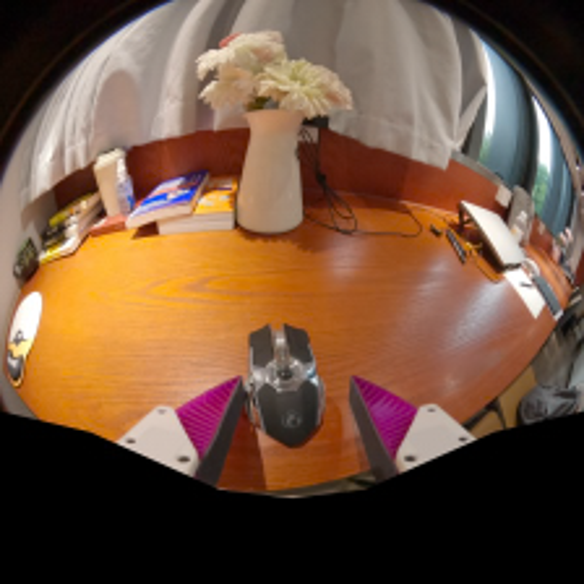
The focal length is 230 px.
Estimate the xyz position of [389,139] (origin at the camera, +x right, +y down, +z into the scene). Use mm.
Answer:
(203, -317, 364)

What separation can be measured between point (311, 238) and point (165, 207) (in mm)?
277

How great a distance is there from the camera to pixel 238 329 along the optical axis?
0.833ft

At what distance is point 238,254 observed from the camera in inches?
13.88

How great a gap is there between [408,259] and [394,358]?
0.227m

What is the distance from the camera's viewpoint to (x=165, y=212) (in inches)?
13.74

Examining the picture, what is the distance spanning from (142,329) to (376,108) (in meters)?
0.542

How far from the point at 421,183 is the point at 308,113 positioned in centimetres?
55.9

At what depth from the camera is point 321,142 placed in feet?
1.596

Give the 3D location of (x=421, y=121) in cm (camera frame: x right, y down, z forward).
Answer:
(29.5, -39.0, 34.0)

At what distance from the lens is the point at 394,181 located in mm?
582

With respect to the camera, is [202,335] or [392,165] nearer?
[202,335]

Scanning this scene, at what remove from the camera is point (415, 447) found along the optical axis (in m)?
0.065

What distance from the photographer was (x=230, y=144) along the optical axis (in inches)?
18.16

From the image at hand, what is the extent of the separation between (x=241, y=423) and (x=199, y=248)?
28.2 cm

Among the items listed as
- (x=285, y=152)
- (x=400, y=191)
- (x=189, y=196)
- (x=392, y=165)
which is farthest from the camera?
(x=400, y=191)

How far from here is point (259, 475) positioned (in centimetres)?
14.4

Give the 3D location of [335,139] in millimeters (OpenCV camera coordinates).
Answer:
(109, -390, 484)

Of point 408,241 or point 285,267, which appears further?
point 408,241

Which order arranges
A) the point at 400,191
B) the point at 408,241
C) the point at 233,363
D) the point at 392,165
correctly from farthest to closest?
1. the point at 400,191
2. the point at 392,165
3. the point at 408,241
4. the point at 233,363

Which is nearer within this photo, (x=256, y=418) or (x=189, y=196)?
(x=256, y=418)

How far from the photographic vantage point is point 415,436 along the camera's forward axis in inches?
2.84

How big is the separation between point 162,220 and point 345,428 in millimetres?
428
